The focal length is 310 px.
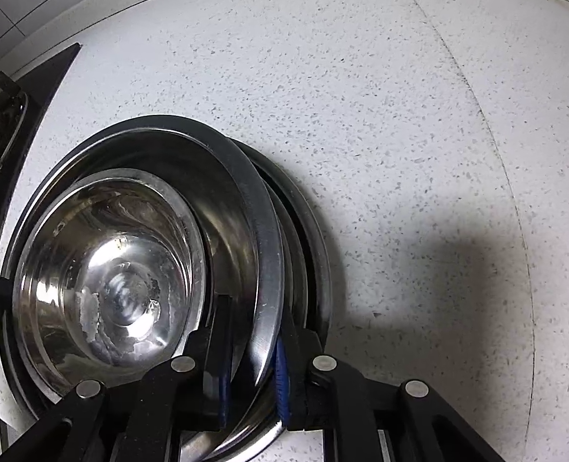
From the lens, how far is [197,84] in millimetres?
225

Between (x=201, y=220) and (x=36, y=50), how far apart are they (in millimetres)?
568

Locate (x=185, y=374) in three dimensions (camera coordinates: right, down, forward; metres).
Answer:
(-0.024, 0.037, 0.069)

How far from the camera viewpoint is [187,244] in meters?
0.13

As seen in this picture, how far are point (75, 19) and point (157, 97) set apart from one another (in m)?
0.34

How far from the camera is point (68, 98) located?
26.9 centimetres

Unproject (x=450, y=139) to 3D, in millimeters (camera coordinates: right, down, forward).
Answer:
(109, -57, 171)

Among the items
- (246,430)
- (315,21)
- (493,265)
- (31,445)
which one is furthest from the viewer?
(315,21)

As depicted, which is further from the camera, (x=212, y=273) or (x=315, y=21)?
(x=315, y=21)

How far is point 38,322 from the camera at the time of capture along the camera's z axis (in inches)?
5.04

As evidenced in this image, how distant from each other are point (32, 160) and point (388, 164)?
1.128 feet

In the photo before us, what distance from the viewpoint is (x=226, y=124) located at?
0.664 feet

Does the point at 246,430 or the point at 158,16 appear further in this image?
the point at 158,16

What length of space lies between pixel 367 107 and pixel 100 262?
0.20 metres

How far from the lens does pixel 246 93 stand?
0.21 m

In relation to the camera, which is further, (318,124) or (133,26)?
(133,26)

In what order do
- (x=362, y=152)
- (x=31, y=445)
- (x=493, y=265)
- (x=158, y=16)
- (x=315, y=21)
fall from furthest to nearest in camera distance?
(x=158, y=16) > (x=315, y=21) > (x=362, y=152) > (x=493, y=265) > (x=31, y=445)

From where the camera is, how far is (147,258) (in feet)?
0.51

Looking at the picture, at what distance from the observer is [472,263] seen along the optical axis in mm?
144

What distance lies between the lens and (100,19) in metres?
0.34

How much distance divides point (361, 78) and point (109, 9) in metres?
0.42

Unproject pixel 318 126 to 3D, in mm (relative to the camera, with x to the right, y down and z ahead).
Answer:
(23, -67, 189)

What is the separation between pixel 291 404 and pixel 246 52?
0.840 feet
